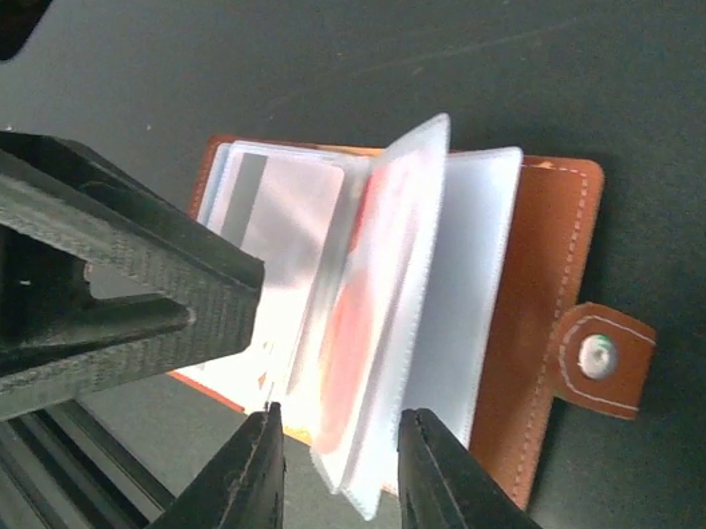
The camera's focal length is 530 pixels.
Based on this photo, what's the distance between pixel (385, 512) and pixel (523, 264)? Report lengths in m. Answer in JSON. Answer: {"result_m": 0.09}
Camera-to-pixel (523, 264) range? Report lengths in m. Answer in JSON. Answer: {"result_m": 0.15}
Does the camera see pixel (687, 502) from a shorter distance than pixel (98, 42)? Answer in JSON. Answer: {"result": true}
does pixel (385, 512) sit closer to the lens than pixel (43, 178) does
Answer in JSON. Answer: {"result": false}
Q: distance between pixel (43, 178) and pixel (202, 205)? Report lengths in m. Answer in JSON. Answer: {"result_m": 0.11}
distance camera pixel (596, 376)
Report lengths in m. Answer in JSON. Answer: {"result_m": 0.11}
